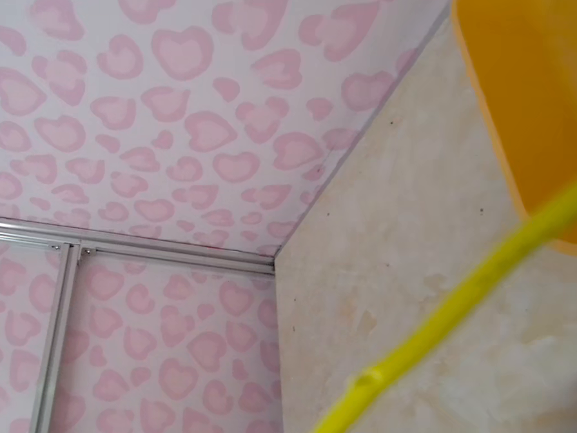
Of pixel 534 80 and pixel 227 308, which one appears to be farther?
pixel 227 308

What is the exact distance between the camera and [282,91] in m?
0.582

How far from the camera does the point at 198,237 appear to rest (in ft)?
2.712

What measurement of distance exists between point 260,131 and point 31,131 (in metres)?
0.333

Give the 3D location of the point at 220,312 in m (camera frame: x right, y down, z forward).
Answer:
(-0.134, 0.176, 0.829)

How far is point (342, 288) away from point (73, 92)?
16.78 inches

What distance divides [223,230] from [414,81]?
41.4 cm

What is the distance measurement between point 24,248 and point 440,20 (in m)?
0.719

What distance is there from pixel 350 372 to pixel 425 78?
308 mm

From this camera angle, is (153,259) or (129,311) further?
(153,259)

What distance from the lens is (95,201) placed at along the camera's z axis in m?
0.715

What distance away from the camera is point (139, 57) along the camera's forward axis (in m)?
0.522

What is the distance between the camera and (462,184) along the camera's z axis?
1.392ft

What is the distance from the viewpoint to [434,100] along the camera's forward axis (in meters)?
0.483

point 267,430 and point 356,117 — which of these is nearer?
point 356,117

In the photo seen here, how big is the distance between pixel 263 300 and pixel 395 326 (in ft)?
1.450

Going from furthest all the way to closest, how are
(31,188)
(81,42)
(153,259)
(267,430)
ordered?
(153,259), (267,430), (31,188), (81,42)

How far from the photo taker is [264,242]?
856 millimetres

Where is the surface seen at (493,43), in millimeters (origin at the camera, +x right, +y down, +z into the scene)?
(131, -106, 352)

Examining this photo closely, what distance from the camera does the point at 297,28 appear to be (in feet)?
1.707

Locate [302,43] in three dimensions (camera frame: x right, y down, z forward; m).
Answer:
(0.008, -0.179, 0.536)

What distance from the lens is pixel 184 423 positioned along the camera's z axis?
0.699 metres

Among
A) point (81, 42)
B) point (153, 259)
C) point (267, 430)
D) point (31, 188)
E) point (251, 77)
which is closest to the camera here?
point (81, 42)
